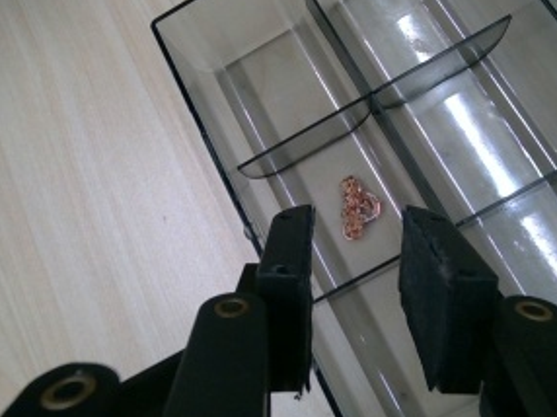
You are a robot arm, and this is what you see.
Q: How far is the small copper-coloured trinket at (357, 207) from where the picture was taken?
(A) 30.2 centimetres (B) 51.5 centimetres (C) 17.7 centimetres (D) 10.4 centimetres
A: C
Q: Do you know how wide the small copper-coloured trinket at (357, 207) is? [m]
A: 0.015 metres
